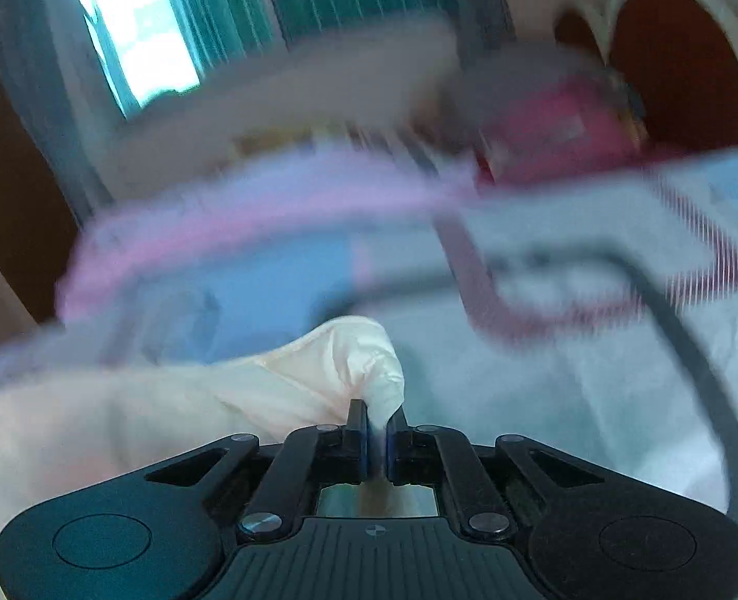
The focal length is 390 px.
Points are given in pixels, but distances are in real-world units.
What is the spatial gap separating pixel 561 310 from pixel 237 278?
0.290 meters

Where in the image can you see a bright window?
(133, 37)

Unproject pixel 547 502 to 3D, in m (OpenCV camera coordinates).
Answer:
(0.033, 0.037, 0.058)

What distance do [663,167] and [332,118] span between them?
4.402 ft

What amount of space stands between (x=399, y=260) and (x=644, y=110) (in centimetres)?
110.3

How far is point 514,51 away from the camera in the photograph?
42.04 inches

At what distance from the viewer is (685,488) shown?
0.408 ft

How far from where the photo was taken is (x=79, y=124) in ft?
3.976

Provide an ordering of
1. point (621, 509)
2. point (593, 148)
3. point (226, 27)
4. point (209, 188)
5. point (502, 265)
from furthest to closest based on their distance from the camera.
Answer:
point (226, 27) > point (593, 148) > point (209, 188) > point (502, 265) > point (621, 509)

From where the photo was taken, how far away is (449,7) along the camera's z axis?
3.951 ft

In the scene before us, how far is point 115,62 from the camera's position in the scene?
1172 millimetres

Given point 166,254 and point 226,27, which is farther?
point 226,27

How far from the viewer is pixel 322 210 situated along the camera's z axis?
483 millimetres

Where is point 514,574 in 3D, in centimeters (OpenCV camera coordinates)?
(2.1, 4.0, 4.3)

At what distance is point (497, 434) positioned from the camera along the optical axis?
18.5cm

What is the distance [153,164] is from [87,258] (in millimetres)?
801

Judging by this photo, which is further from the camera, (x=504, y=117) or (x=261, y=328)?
(x=504, y=117)

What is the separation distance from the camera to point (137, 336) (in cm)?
34.2
